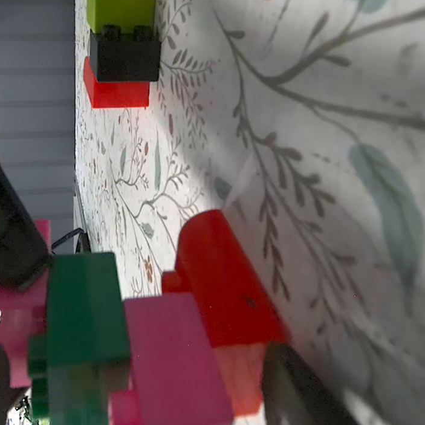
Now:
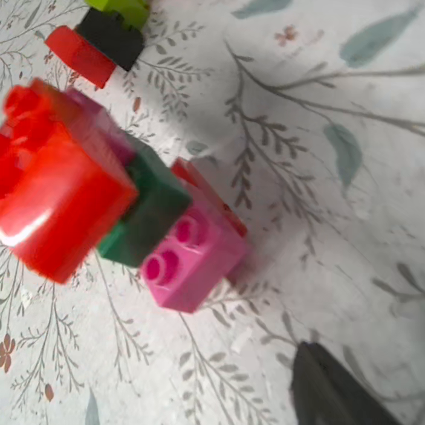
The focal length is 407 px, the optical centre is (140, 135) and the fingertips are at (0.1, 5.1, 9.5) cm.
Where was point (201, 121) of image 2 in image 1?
[218, 146]
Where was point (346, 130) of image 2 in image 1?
[385, 159]
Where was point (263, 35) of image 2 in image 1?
out of view
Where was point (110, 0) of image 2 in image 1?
[98, 15]
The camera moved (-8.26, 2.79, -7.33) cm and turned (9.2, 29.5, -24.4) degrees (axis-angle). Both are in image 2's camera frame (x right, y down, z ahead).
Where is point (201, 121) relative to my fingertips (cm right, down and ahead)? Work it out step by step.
Match in image 1: (218, 146)
Lens distortion: small
Without the rotation = (218, 146) rotated by (-9.2, -29.5, 24.4) degrees = (-19, 200)
Disparity in x = -19 - 201 = -220 px
Pixels from centre = -19 - 140 = -159 px
Depth = (focal length × move right - pixels from centre × move ahead) / disparity = (407 × (-8.26) - (-159) × (-7.33)) / (-220) = (-3361.82 - 1165.47) / (-220) = -4527.29 / (-220) = 20.6 cm
Right of the camera = (x - centre x) × depth / focal length = (201 - 140) × 20.6 / 407 = 3.1 cm
Down from the camera = (y - centre y) × depth / focal length = (121 - 135) × 20.6 / 407 = -0.7 cm
From the fingertips = (right, down, depth) - fingertips = (3.1, -0.7, 20.6) - (0.1, 5.1, 9.5) = (3.0, -5.8, 11.1) cm
Between the fingers? no
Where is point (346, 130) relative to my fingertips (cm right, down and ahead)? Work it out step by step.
Match in image 1: (385, 159)
Lens distortion: small
Without the rotation = (385, 159) rotated by (-9.2, -29.5, 24.4) degrees = (119, 266)
Disparity in x = 119 - 346 = -227 px
Pixels from centre = 119 - 140 = -21 px
Depth = (focal length × move right - pixels from centre × move ahead) / disparity = (407 × (-8.26) - (-21) × (-7.33)) / (-227) = (-3361.82 - 153.93) / (-227) = -3515.75 / (-227) = 15.5 cm
Right of the camera = (x - centre x) × depth / focal length = (346 - 140) × 15.5 / 407 = 7.8 cm
Down from the camera = (y - centre y) × depth / focal length = (130 - 135) × 15.5 / 407 = -0.2 cm
From the fingertips = (right, down, depth) - fingertips = (7.8, -0.2, 15.5) - (0.1, 5.1, 9.5) = (7.7, -5.3, 6.0) cm
Between the fingers? no
